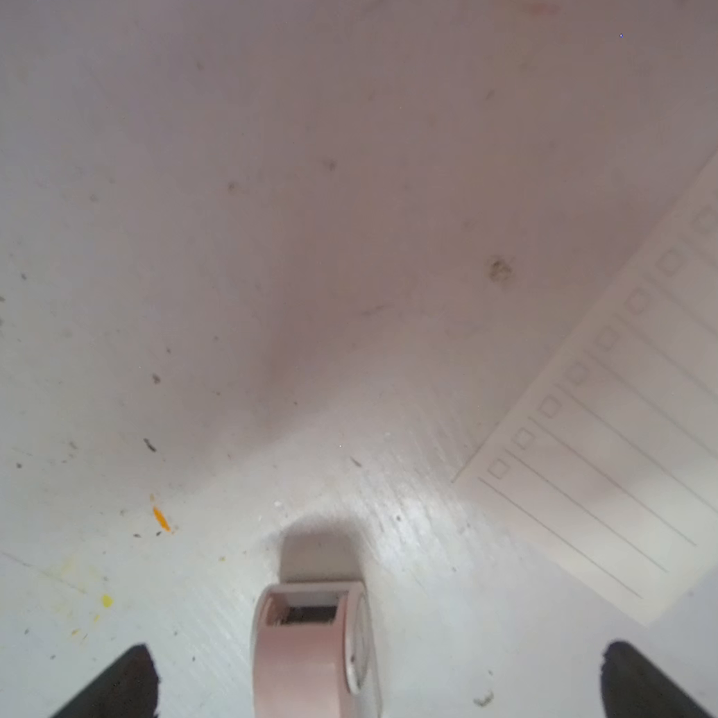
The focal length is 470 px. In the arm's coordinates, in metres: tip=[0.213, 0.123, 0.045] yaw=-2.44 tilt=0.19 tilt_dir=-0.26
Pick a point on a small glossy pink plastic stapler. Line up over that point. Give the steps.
Small glossy pink plastic stapler: at (309, 710)
Where the gripper would land: (402, 541)
Gap right in the picture ≈ -0.022 m
Gap up in the picture ≈ -0.030 m
Picture right, in the arm's axes = (cos(yaw), sin(yaw)) = (cos(-2.44), sin(-2.44)) = (-0.764, -0.645)
Picture up, in the arm's axes = (-sin(yaw), cos(yaw)) = (0.645, -0.764)
Move = gap right × picture right + gap up × picture up = -0.022 × (-0.764, -0.645) + (-0.030) × (0.645, -0.764) = (-0.003, 0.037) m
Target = tip + move = (0.213, 0.123) + (-0.003, 0.037) = (0.210, 0.160) m
Distance to move = √((-0.003)² + 0.037²) = 0.037 m
Lined up to begin with (within 0.02 m)? 0.037 ≥ 0.02, so no
